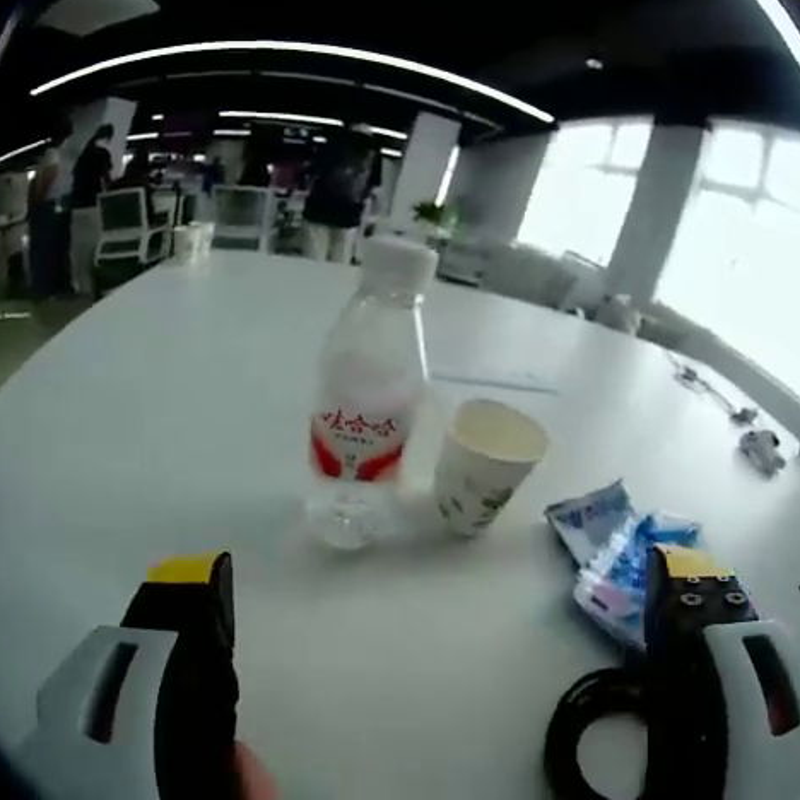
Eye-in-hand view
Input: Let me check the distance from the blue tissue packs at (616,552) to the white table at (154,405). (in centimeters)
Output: 40.7 cm
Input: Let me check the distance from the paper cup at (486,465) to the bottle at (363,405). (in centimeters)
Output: 8.4 cm
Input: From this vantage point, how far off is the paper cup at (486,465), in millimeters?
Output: 203 mm
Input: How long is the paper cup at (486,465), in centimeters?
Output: 9.4 cm
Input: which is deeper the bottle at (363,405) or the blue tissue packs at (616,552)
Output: the blue tissue packs
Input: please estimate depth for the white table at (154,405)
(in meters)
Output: 0.260 m
